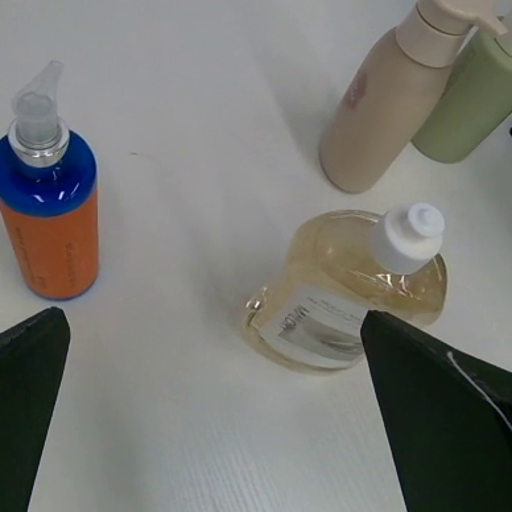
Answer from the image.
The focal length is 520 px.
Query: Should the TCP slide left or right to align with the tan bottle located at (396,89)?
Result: right
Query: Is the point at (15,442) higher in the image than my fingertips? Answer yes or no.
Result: no
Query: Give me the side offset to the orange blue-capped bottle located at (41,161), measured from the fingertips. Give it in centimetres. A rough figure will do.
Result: left: 9
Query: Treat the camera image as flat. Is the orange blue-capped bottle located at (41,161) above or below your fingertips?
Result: above
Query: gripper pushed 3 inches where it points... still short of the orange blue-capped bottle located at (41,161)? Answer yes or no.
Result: yes
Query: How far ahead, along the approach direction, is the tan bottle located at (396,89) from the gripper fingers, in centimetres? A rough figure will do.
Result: 25
